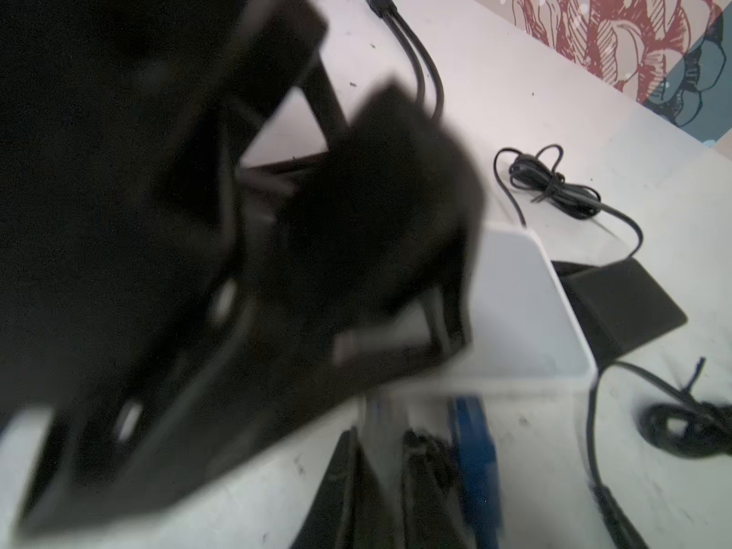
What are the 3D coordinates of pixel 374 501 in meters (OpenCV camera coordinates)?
(0.003, 0.062, 0.091)

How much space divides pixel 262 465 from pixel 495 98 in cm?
30.0

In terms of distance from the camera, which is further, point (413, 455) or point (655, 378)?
point (655, 378)

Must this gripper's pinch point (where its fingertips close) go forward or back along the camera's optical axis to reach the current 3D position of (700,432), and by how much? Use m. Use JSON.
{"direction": "forward", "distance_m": 0.022}

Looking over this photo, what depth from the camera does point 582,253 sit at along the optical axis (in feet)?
0.581

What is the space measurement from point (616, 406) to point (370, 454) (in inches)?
4.32

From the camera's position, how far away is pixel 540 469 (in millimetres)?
109

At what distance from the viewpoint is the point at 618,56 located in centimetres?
36.7

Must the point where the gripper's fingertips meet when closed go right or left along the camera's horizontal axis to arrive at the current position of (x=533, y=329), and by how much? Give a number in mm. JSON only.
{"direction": "right", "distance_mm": 59}

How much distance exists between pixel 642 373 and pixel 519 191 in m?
0.114

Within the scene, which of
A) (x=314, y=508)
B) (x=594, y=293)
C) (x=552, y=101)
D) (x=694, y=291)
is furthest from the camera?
(x=552, y=101)

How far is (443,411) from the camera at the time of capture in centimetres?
11.0

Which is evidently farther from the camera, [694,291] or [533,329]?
[694,291]

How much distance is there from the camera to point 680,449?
11.4 centimetres

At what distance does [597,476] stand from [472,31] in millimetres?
408

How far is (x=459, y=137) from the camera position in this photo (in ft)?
0.712

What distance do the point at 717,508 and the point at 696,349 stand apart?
0.073m

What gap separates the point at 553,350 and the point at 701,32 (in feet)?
1.480

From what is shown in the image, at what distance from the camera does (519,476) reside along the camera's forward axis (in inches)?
4.18

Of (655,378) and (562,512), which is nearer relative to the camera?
(562,512)

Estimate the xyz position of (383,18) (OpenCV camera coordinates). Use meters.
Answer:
(0.018, -0.240, 0.304)

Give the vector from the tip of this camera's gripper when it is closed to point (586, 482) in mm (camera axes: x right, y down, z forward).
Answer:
(77, 21, 14)

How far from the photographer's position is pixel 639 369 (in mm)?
138

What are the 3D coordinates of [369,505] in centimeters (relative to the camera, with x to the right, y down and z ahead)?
(0.1, 6.3, 9.1)

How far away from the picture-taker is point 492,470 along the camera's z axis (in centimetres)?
9.1

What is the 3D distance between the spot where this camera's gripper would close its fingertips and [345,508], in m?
0.030

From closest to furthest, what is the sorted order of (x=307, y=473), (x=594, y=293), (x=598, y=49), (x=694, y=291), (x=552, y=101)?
1. (x=307, y=473)
2. (x=594, y=293)
3. (x=694, y=291)
4. (x=552, y=101)
5. (x=598, y=49)
